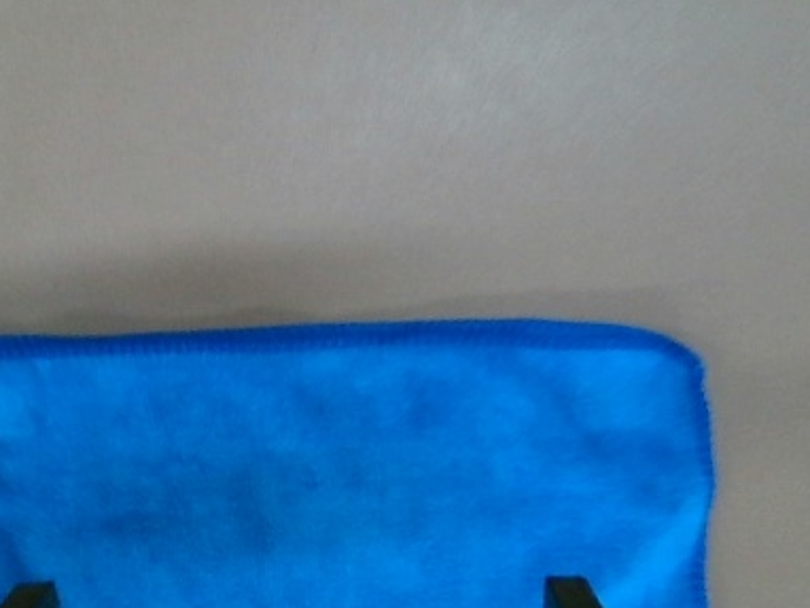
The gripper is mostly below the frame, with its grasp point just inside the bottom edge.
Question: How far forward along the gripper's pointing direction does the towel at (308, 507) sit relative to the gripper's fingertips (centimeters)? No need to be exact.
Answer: It's 14 centimeters.

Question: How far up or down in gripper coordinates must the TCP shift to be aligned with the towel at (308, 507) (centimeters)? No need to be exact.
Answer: It's 4 centimeters down.

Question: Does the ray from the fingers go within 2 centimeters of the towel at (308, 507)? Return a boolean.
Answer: false

